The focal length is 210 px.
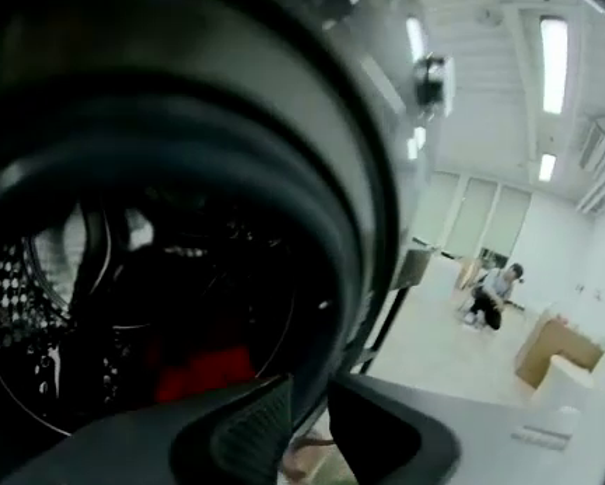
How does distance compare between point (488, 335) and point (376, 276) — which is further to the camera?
point (488, 335)

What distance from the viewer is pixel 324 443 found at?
25.1 cm

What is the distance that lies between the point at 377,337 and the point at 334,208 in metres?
0.90

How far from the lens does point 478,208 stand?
4.14m

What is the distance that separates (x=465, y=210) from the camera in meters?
4.37

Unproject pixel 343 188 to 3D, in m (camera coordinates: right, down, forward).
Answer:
(0.028, -0.037, 0.142)

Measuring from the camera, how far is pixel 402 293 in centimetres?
79.3

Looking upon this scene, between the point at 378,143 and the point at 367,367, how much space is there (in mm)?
1079

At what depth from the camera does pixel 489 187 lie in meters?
3.97

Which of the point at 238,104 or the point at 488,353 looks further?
the point at 488,353

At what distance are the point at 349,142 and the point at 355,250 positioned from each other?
0.09 meters

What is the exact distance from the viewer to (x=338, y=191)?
0.461 feet

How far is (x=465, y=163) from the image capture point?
4131mm

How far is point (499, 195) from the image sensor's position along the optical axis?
12.387 ft

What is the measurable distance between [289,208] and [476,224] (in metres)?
5.74

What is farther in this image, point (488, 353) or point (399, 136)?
point (488, 353)

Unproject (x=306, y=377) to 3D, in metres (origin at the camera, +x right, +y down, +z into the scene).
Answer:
(0.003, 0.181, 0.248)

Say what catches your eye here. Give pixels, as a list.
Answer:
- drum (79,323)
